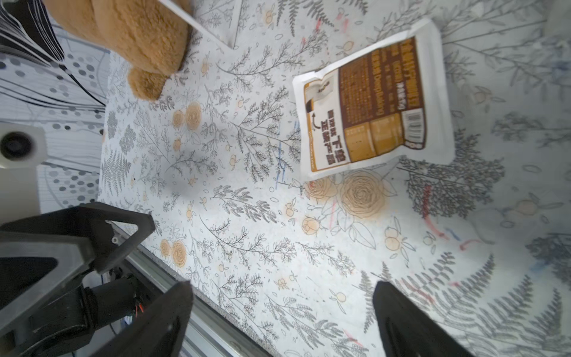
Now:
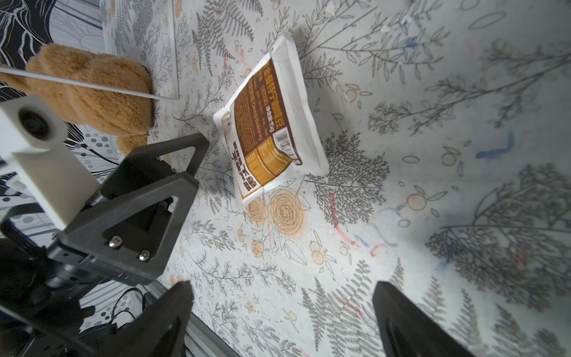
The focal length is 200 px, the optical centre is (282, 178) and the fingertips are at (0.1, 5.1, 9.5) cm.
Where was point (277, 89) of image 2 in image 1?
[416, 69]
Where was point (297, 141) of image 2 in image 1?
[430, 125]
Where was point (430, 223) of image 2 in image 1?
[537, 228]
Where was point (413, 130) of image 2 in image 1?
[542, 143]
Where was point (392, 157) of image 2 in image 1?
[511, 163]
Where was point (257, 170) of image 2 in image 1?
[357, 145]
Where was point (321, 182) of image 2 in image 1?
[418, 172]
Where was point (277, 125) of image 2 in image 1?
[409, 104]
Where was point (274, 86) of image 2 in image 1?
[413, 64]
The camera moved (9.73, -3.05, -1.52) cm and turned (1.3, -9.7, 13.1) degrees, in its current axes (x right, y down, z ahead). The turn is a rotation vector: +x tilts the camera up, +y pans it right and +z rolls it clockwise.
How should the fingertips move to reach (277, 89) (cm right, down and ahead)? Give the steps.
Match in image 1: (416, 69)
Lens distortion: small
Corrected for the turn = (416, 69) rotated by (-1.3, 9.7, -13.1) degrees = (436, 27)
Disparity in x = 436 - 277 = 159 px
Pixels from centre = 436 - 282 = 154 px
Depth = (focal length · move right - pixels from centre · move ahead) / disparity = (200 · 9.73 - 154 · (-1.52)) / 159 = (1946 - (-234.08)) / 159 = 2180.08 / 159 = 13.7 cm
Right of the camera ≈ -0.4 cm
Down from the camera ≈ -5.7 cm
From the fingertips = (right, down, depth) - fingertips = (-0.4, -5.7, 13.7) - (0.1, 5.1, 9.5) = (-0.5, -10.8, 4.2) cm
Would the fingertips close on that exact spot? no
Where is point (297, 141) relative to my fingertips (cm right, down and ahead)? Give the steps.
Match in image 1: (430, 125)
Lens distortion: small
Corrected for the turn = (430, 125) rotated by (-1.3, 9.7, -13.1) degrees = (470, 81)
Disparity in x = 470 - 297 = 173 px
Pixels from centre = 470 - 282 = 188 px
Depth = (focal length · move right - pixels from centre · move ahead) / disparity = (200 · 9.73 - 188 · (-1.52)) / 173 = (1946 - (-285.76)) / 173 = 2231.76 / 173 = 12.9 cm
Right of the camera ≈ 0.9 cm
Down from the camera ≈ -2.2 cm
From the fingertips = (right, down, depth) - fingertips = (0.9, -2.2, 12.9) - (0.1, 5.1, 9.5) = (0.8, -7.3, 3.4) cm
Would the fingertips close on that exact spot? no
